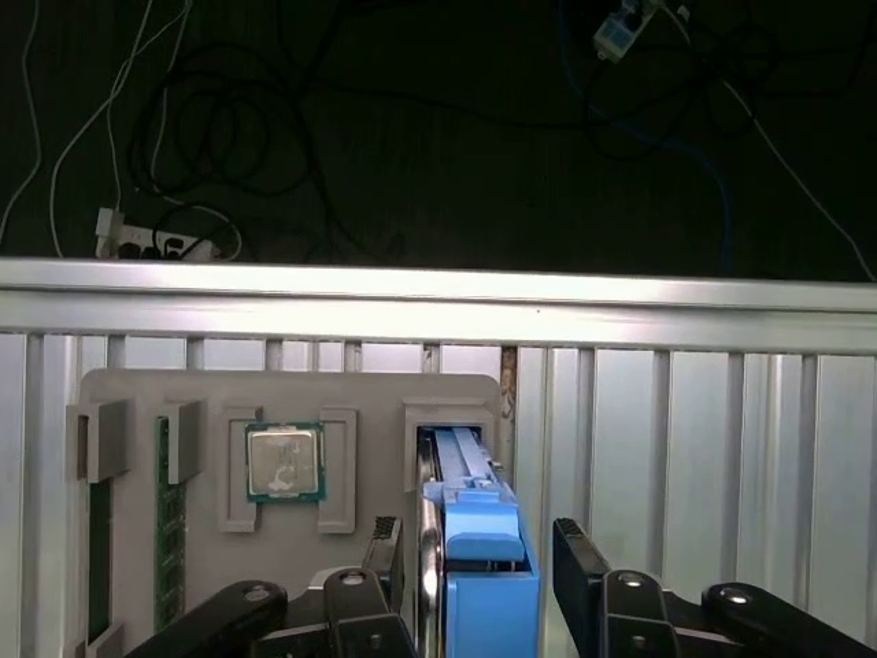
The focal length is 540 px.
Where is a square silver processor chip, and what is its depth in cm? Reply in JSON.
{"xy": [284, 465], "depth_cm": 25.3}
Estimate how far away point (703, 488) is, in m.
0.282
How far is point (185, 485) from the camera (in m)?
0.262
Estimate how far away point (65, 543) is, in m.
0.271
